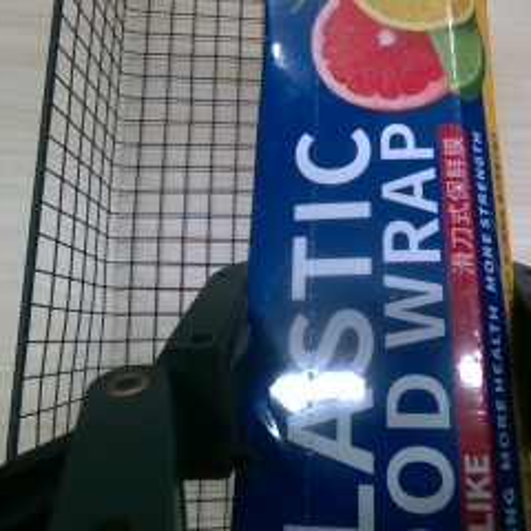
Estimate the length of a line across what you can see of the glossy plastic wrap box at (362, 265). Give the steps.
Real span ≈ 4.7 cm
Edge pixels: (251, 265), (509, 265)
Apparent span = 509 − 251 = 258 px
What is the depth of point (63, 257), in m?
0.245
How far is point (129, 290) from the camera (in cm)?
24.6
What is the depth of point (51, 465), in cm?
6.6
